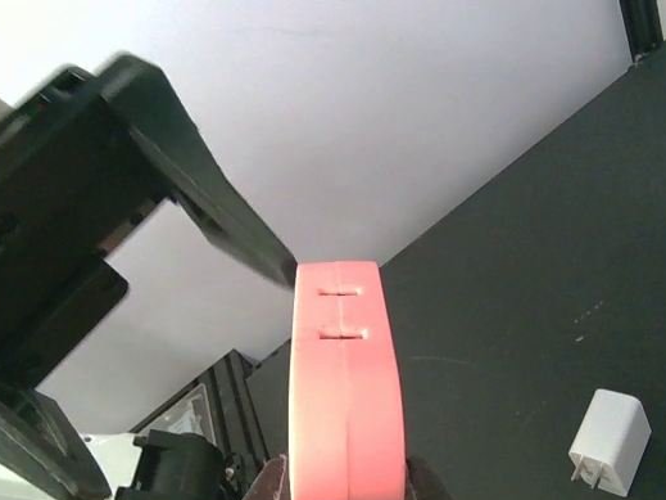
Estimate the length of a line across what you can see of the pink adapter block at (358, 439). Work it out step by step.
Physical size ≈ 1.6 cm
Edge pixels: (289, 439), (403, 439)
Size in pixels = 403 - 289 = 114 px
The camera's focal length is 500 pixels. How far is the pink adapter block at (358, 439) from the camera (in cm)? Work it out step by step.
Depth = focal length · physical size / size in pixels = 500 · 1.6 / 114 = 7.0 cm
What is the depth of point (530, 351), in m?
0.45
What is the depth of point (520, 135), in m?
0.72
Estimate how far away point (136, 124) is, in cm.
14.6
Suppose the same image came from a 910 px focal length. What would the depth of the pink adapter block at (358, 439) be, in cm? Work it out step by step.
Depth = focal length · physical size / size in pixels = 910 · 1.6 / 114 = 12.8 cm
